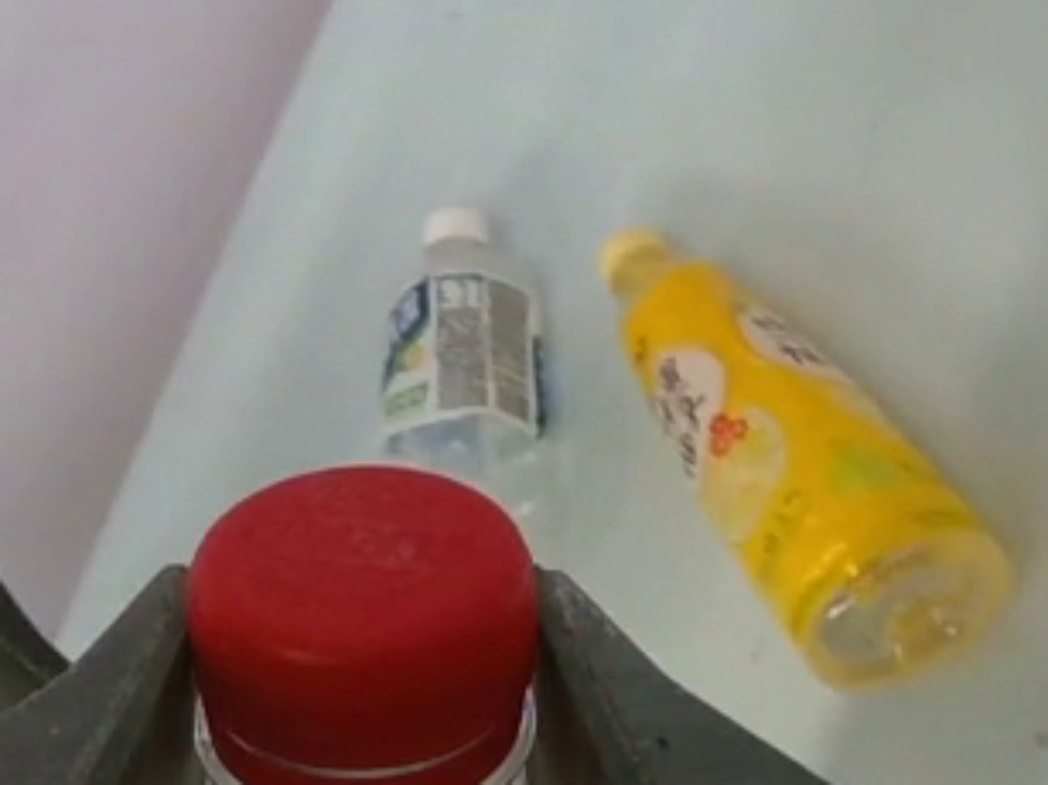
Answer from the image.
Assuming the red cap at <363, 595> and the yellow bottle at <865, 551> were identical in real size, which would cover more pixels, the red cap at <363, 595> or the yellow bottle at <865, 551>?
the red cap
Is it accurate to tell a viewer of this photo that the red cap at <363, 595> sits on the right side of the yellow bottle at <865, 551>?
no
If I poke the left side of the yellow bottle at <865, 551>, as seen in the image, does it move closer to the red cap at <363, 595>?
no
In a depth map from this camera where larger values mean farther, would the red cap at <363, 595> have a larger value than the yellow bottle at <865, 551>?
no
